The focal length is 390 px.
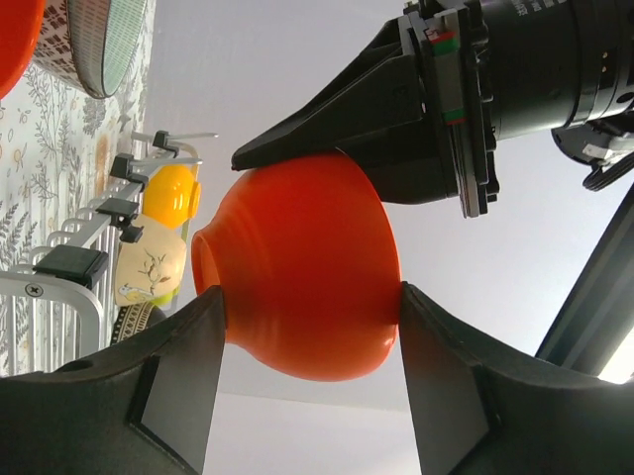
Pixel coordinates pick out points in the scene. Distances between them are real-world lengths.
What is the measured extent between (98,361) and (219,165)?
0.622 metres

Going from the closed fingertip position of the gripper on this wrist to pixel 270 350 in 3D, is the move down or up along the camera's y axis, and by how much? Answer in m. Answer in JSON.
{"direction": "down", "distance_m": 0.019}

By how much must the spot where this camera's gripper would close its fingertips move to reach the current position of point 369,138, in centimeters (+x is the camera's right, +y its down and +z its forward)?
(2.4, -6.3, 1.5)

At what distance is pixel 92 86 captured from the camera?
21.2 cm

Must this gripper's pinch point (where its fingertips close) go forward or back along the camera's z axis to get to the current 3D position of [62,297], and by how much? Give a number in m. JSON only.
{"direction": "forward", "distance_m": 0.045}

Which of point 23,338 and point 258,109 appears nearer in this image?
point 23,338

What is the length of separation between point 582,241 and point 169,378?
3.040 feet

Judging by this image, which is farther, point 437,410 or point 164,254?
point 164,254

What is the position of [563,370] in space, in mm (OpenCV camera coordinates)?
(44, 23, 69)

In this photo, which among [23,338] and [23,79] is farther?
[23,338]

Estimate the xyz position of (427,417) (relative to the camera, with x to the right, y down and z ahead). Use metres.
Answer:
(0.030, 0.048, 0.106)

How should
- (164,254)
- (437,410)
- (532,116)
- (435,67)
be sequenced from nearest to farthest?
(437,410) → (435,67) → (532,116) → (164,254)

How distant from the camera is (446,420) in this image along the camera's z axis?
9.0 cm

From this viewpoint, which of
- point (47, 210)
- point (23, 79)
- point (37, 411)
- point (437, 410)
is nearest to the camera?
point (37, 411)

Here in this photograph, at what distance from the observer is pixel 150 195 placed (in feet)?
1.609

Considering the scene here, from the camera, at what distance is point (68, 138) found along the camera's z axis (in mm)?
347

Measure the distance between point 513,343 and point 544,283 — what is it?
0.542ft

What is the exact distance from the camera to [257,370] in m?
0.868

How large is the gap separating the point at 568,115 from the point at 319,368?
14.1cm

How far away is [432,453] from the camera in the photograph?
0.101 metres

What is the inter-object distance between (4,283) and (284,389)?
788 millimetres

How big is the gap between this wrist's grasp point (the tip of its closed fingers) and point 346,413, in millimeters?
885

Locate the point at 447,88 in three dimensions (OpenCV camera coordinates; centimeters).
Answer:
(4.4, -5.3, 13.3)

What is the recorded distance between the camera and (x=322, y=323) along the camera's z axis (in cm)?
13.1

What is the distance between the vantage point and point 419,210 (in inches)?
28.66

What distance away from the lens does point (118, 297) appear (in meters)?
0.435

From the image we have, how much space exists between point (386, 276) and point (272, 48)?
56.5 centimetres
